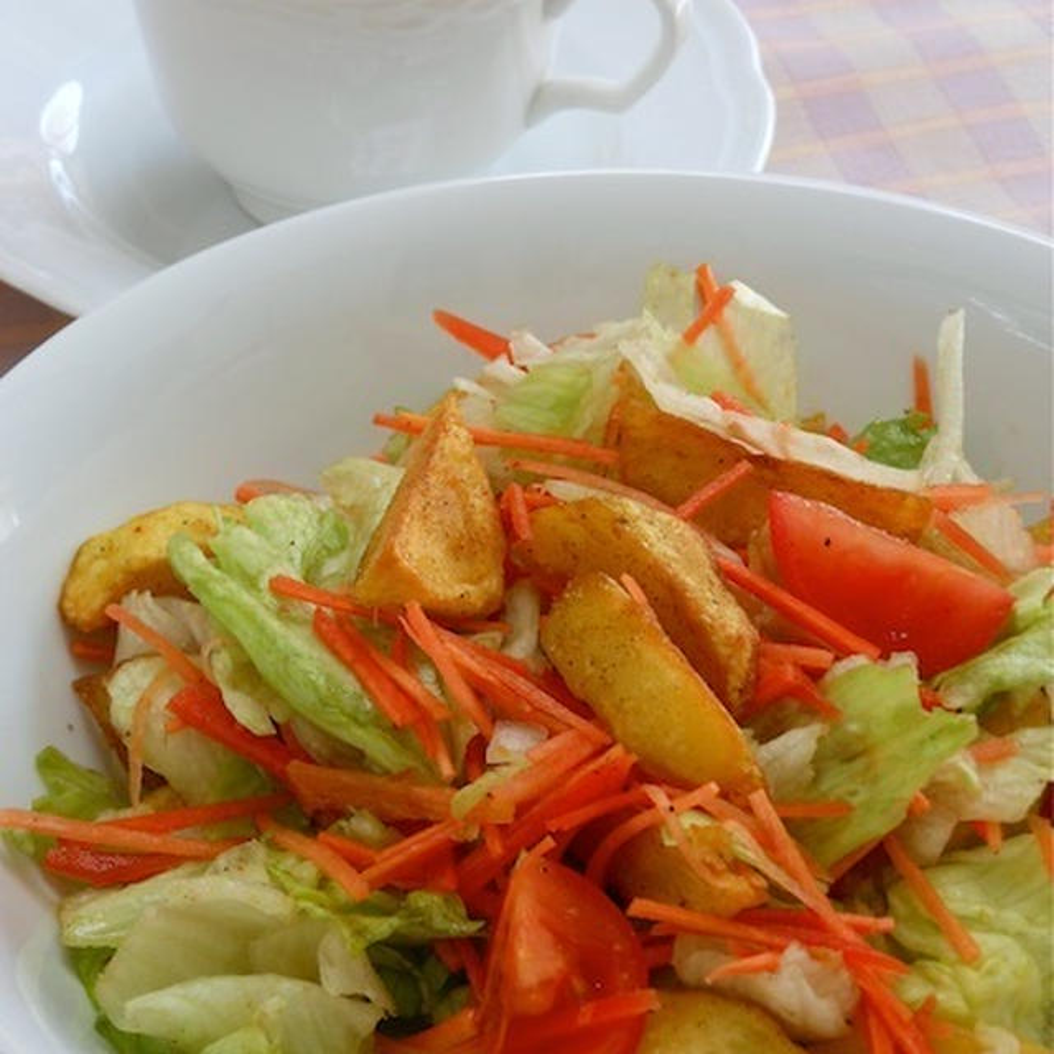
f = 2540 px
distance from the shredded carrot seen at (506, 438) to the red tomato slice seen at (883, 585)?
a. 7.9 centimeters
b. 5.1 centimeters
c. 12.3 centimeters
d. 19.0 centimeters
a
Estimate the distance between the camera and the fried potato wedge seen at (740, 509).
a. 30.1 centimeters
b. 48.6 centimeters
b
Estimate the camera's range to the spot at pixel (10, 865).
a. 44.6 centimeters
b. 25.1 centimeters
a
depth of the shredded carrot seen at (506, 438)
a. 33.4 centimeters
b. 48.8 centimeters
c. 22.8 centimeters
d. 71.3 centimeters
b
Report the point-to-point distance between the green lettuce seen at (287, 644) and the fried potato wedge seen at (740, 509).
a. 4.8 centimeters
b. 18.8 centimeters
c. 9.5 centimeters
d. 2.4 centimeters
c
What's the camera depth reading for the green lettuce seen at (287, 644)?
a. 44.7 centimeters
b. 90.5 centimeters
a
